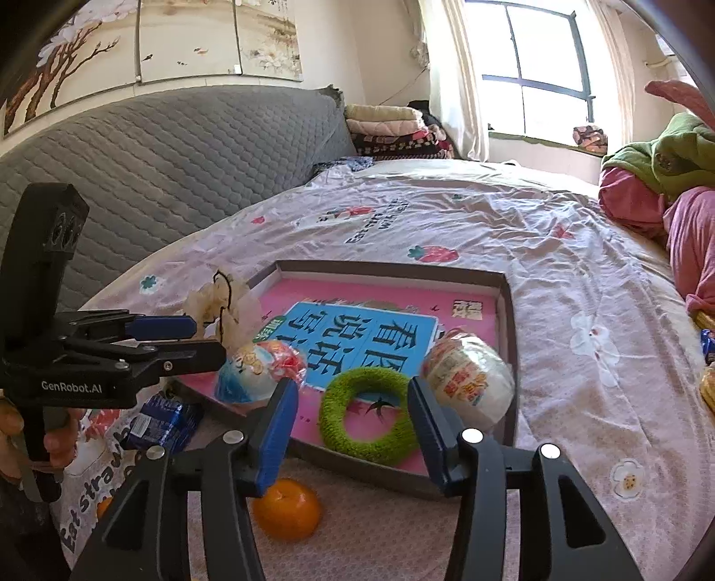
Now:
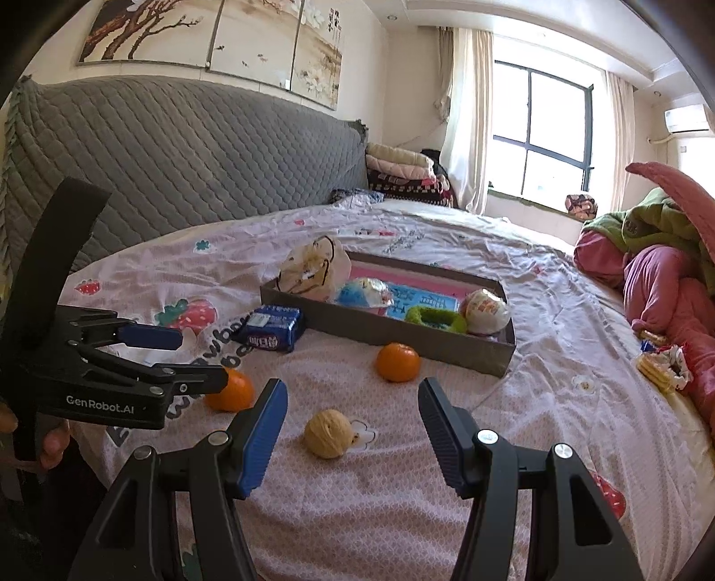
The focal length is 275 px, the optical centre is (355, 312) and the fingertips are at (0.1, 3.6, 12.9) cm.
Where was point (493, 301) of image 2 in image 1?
[476, 372]
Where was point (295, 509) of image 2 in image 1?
out of view
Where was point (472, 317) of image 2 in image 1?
[440, 397]
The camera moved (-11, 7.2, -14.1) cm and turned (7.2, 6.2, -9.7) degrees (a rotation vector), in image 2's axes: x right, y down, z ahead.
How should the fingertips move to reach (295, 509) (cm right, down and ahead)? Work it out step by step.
Match in image 1: out of view, so can't triangulate
Depth: about 12.3 cm
Right of the camera: about -3.4 cm
Down from the camera: about 11.1 cm
From the fingertips = (right, down, depth) - fingertips = (-3.4, 11.1, 12.3) - (0.1, 3.6, 12.9) = (-3.5, 7.5, -0.6) cm
Between the fingers? no
